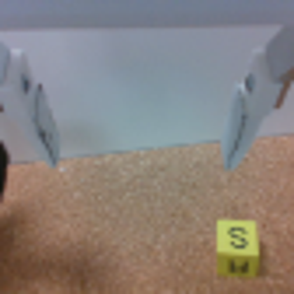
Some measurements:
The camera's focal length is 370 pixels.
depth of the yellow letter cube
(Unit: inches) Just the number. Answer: 12.4
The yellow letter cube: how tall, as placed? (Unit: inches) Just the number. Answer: 1.4
